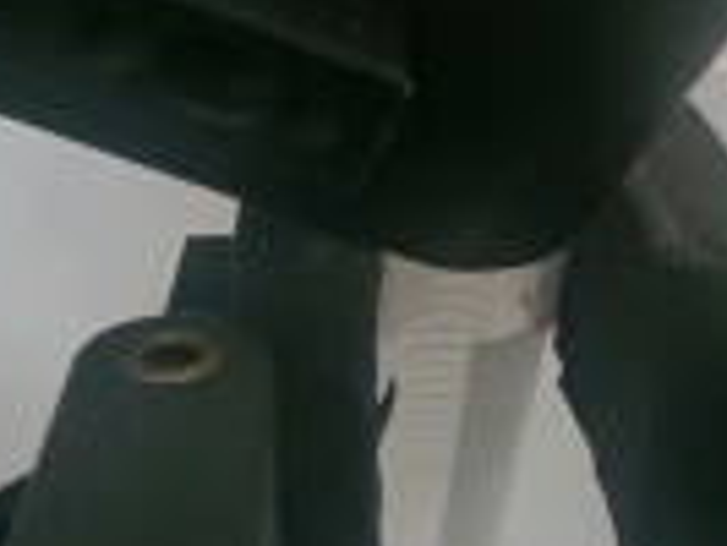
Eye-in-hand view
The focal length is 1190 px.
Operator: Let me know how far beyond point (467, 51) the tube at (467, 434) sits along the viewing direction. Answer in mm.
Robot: Roughly 30 mm
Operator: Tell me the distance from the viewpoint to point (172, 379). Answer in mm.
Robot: Roughly 74 mm
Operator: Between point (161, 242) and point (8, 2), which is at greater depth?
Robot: Point (161, 242)
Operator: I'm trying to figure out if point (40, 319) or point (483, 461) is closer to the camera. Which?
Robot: Point (483, 461)
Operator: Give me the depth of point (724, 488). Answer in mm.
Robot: Roughly 83 mm
